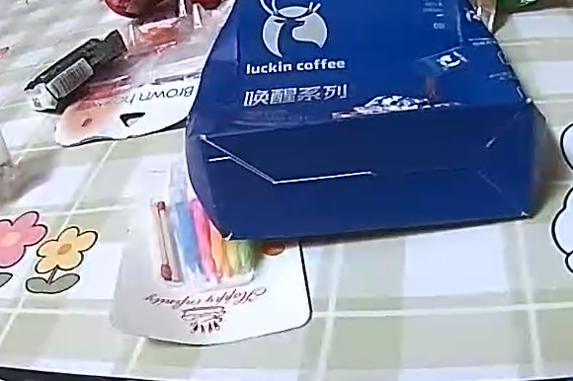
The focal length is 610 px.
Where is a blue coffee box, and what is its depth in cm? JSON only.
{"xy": [293, 158], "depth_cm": 20.3}
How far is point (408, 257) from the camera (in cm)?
21.3
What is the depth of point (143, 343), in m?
0.206
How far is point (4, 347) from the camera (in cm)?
21.6
